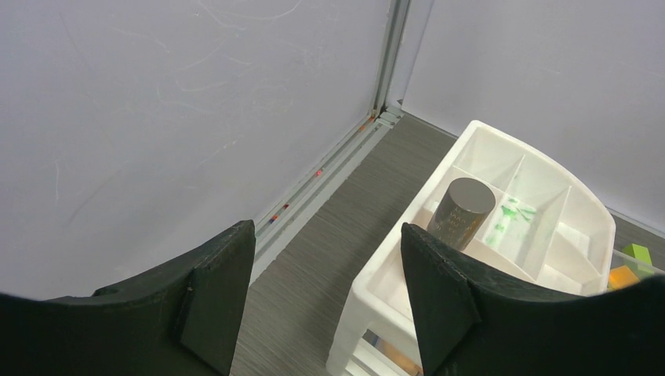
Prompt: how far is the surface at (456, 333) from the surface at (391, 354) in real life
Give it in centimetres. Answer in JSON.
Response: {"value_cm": 25.1}

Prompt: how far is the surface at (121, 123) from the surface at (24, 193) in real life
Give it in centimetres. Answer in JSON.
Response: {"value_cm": 8.8}

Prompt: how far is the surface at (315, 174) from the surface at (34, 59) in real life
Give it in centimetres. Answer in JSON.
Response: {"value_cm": 49.2}

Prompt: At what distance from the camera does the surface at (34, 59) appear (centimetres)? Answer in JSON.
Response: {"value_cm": 22.1}

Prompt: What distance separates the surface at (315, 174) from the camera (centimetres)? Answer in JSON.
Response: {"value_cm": 68.2}

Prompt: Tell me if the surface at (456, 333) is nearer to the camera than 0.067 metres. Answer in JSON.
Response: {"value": false}

